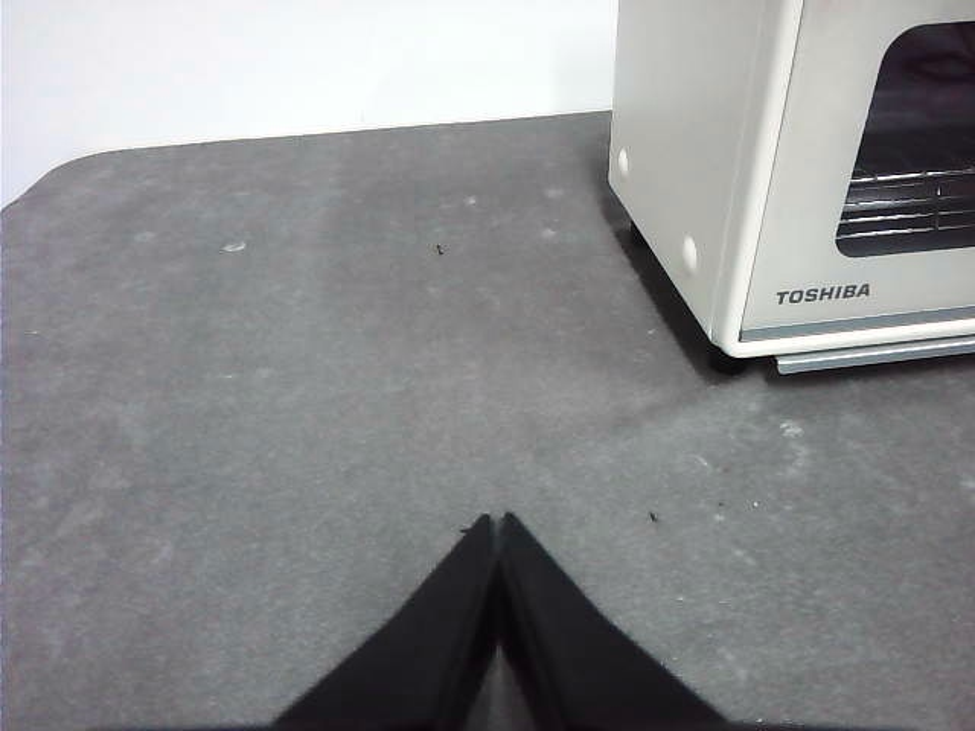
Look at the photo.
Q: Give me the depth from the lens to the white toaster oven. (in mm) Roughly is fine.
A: 263
